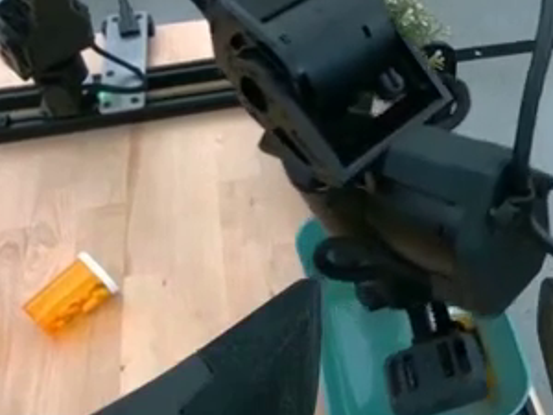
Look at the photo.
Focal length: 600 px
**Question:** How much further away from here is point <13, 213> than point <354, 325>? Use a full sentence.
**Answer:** Measured from the camera, point <13, 213> sits behind point <354, 325> by 13.5 centimetres.

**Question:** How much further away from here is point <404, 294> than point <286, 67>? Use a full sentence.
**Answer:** Measured from the camera, point <404, 294> sits behind point <286, 67> by 9.2 centimetres.

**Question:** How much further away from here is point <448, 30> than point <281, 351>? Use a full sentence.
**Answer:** Measured from the camera, point <448, 30> sits behind point <281, 351> by 206.1 centimetres.

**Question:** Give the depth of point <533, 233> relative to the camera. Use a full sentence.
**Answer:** In camera coordinates, point <533, 233> has a depth of 24.8 centimetres.

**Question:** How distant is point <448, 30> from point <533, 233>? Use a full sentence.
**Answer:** The vector from point <533, 233> to point <448, 30> has a length of 207.5 centimetres.

